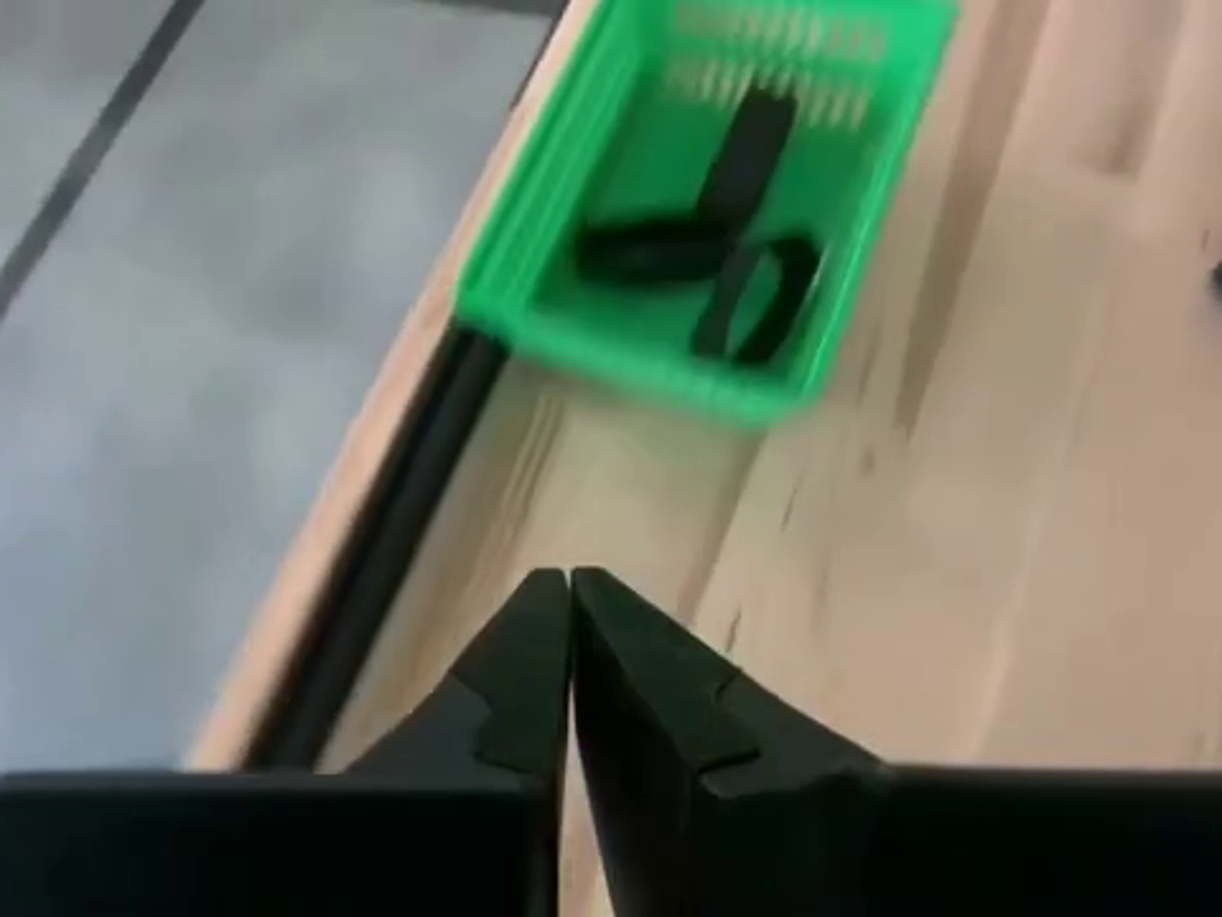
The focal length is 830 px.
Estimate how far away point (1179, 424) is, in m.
0.25
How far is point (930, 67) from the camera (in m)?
0.25
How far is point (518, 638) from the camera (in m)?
0.08
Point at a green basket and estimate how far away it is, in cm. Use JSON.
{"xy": [673, 54], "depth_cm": 31.1}
